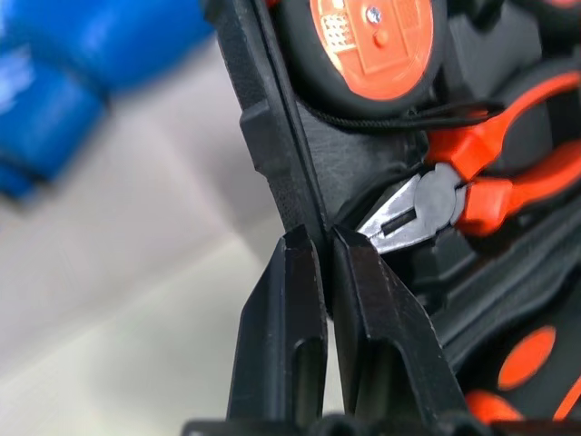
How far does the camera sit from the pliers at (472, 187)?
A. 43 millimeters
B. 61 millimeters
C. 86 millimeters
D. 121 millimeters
D
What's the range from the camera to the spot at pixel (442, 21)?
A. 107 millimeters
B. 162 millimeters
A
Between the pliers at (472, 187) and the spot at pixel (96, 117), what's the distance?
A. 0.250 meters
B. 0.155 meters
B
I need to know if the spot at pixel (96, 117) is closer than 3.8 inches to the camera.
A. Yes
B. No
B
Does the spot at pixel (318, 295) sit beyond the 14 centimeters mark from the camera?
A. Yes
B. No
B
